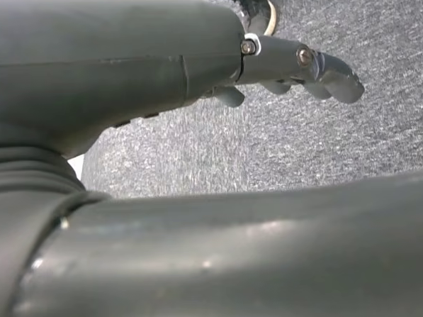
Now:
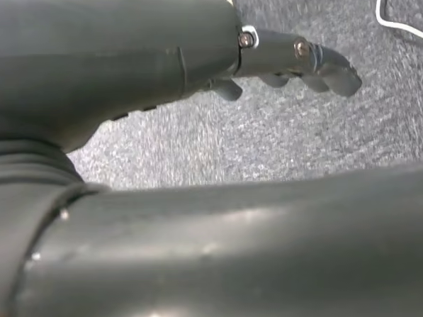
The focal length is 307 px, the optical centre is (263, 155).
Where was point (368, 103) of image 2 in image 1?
[409, 87]
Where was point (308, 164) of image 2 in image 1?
[337, 148]
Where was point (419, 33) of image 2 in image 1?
out of view
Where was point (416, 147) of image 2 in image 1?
out of view
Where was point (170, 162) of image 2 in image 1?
[193, 136]
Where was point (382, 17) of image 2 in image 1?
out of view
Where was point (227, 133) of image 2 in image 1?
[254, 110]
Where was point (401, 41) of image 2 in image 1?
out of view
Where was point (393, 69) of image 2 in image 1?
out of view
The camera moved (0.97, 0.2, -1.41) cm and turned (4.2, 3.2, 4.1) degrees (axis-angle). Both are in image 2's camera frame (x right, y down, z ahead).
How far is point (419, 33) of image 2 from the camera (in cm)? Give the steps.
In image 1: out of view, so can't triangulate
Estimated depth ~ 29.6 cm
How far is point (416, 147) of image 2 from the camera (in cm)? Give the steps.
In image 1: out of view, so can't triangulate
Estimated depth ~ 28.0 cm
